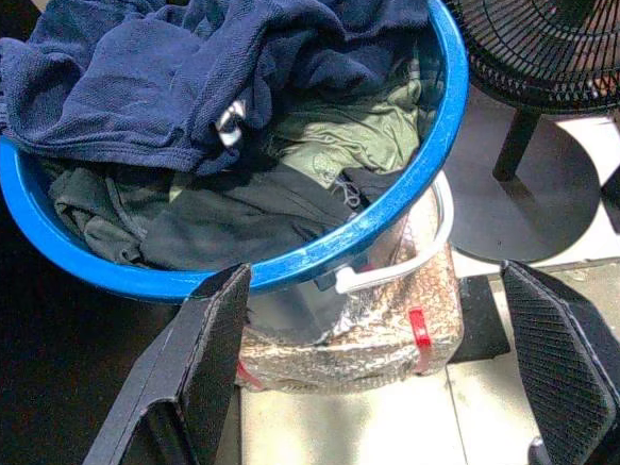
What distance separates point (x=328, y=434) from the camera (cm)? 71.4 cm
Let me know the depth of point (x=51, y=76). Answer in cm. 26.4 cm
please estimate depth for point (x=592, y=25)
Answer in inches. 16.6 in
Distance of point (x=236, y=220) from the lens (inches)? 11.0 in
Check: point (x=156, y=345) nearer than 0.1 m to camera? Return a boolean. true
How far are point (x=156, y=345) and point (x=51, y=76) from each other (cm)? 25.3 cm
